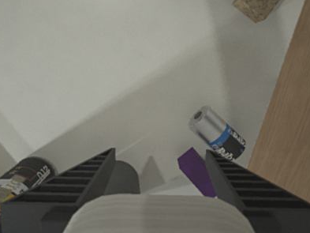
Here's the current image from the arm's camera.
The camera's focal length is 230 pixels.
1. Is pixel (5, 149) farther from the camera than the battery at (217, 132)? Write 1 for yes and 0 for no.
1
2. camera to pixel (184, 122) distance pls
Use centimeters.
28 cm.
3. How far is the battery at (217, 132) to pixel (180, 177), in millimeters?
84 mm.
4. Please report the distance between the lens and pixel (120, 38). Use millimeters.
259 mm.
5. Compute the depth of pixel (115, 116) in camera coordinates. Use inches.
11 in.
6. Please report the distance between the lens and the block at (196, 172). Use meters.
0.27 m.
